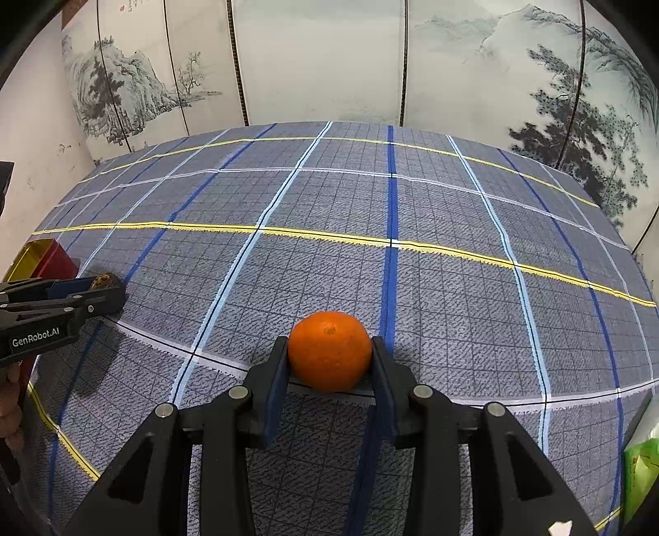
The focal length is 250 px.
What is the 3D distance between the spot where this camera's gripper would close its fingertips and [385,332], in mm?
32

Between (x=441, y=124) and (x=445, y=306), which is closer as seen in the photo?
(x=445, y=306)

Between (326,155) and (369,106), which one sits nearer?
(326,155)

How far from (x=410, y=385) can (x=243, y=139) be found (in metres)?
0.42

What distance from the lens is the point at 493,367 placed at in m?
0.11

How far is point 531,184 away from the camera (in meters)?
0.26

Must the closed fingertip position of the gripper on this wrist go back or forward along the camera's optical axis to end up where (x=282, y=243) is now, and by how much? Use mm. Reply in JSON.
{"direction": "forward", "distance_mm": 53}

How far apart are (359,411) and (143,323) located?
15.0cm

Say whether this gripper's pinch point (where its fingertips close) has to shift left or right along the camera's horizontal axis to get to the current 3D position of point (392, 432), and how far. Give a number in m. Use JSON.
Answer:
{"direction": "right", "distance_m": 0.019}

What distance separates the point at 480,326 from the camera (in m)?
0.13

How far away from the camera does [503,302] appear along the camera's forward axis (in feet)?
0.46

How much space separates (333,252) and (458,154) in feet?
0.90

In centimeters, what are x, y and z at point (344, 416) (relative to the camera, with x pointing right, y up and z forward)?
(0.8, -6.3, 10.6)

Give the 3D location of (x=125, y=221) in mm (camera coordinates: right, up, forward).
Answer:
(-245, 71, 230)

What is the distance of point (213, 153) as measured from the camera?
1.068ft

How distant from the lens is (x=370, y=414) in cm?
10.5

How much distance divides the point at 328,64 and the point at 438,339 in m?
0.74

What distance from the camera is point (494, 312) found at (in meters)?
0.14

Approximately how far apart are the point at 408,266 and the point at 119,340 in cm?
21.1

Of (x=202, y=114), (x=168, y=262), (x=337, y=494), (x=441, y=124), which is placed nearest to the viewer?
(x=337, y=494)

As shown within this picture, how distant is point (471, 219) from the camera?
0.641 feet

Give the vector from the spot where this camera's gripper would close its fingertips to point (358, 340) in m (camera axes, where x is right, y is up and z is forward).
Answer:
(0.011, 0.012, -0.028)

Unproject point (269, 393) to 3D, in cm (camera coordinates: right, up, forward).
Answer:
(-1.9, -3.8, 7.7)

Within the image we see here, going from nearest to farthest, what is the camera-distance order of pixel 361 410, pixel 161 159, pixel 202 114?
1. pixel 361 410
2. pixel 161 159
3. pixel 202 114

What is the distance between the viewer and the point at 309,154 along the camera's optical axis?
28.7 centimetres

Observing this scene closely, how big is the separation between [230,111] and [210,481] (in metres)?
0.96
